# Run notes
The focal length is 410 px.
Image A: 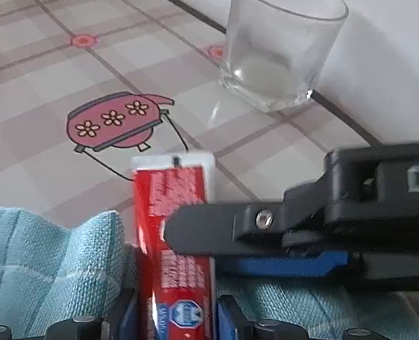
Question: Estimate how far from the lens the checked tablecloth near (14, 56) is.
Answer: 26.1 cm

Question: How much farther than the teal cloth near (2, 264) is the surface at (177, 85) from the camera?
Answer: 12.4 cm

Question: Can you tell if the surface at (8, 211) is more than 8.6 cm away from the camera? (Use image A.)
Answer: Yes

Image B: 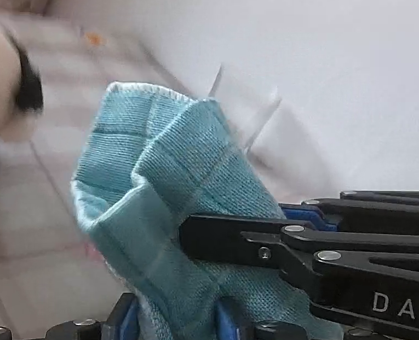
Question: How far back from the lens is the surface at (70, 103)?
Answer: 38.2 cm

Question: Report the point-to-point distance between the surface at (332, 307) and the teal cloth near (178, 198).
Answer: 7.0 cm

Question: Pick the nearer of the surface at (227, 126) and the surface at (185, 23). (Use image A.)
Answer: The surface at (227, 126)

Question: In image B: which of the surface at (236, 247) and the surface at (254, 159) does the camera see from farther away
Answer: The surface at (254, 159)

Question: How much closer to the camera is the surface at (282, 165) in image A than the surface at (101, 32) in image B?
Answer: 33.8 cm

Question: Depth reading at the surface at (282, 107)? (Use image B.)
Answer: 46.1 cm

